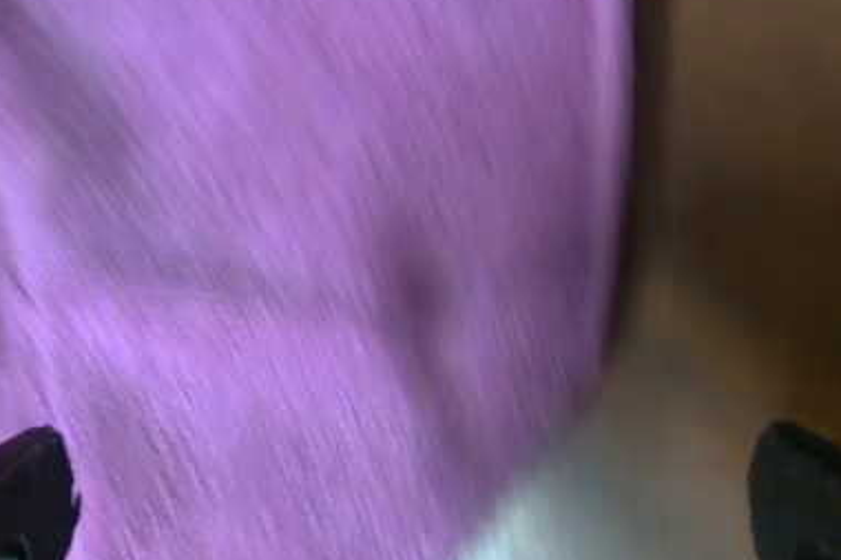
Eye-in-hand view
Q1. By how much should the gripper move forward to bring its tips level with the purple cloth near [164, 105]? (Unit: metres) Reply in plain English.
A1. Close to 0.082 m.

Q2. what in-plane offset gets the end effector aligned with the purple cloth near [164, 105] in the wrist cam view
(Unit: metres) Reply in plain English.
A2. Slide 0.052 m left and 0.029 m up.

